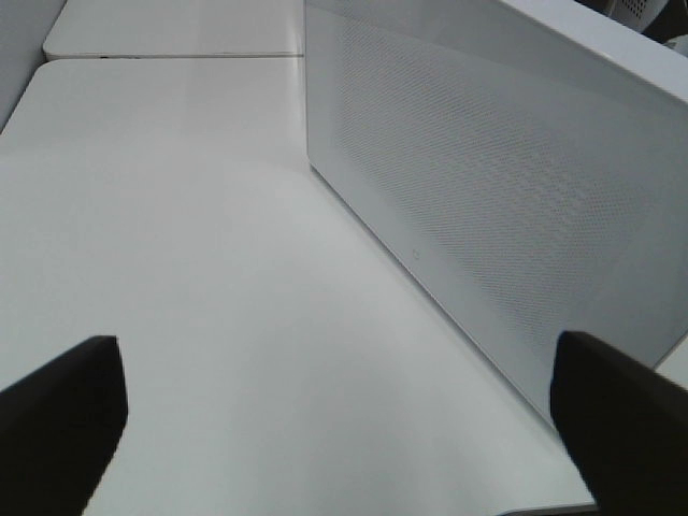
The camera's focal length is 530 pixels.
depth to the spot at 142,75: 64.3 centimetres
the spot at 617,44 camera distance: 22.8 centimetres
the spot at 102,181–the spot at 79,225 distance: 5.9 centimetres
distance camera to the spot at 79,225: 48.0 centimetres
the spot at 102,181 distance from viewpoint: 51.9 centimetres
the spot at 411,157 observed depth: 37.4 centimetres
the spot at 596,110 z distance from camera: 23.5 centimetres
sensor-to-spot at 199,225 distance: 48.4 centimetres
